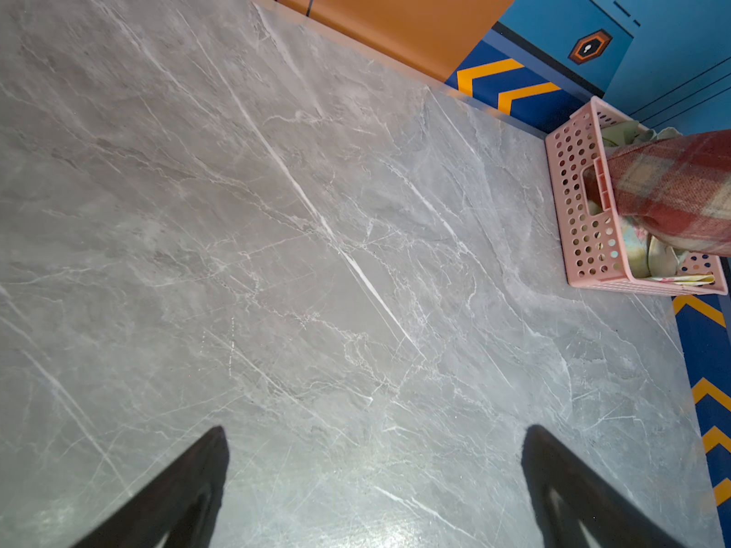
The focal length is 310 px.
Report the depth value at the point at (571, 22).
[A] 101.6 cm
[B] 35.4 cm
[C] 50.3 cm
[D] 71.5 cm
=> [B] 35.4 cm
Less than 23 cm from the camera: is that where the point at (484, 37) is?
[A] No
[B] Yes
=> [A] No
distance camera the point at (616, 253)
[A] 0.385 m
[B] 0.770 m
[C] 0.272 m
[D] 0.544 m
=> [A] 0.385 m
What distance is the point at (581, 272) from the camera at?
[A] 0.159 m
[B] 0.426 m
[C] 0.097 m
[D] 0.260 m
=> [B] 0.426 m
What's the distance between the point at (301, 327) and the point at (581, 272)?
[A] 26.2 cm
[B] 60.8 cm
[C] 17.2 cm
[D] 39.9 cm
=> [D] 39.9 cm
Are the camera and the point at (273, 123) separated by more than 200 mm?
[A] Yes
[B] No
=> [A] Yes
